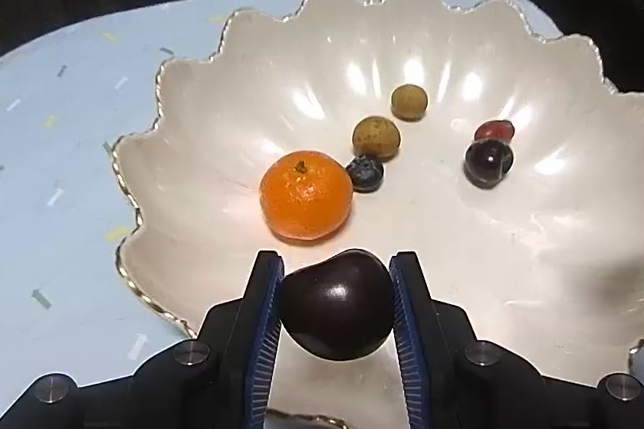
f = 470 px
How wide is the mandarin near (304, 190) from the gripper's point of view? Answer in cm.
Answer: I'd say 4.6 centimetres.
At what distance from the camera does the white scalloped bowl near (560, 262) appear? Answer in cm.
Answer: Roughly 22.7 centimetres from the viewpoint.
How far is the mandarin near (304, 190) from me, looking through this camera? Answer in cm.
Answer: About 22.6 centimetres.
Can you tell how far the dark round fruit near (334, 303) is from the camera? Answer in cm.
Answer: It's roughly 10.3 centimetres from the lens.
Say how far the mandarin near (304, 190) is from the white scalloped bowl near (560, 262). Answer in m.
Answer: 0.142 metres or so.
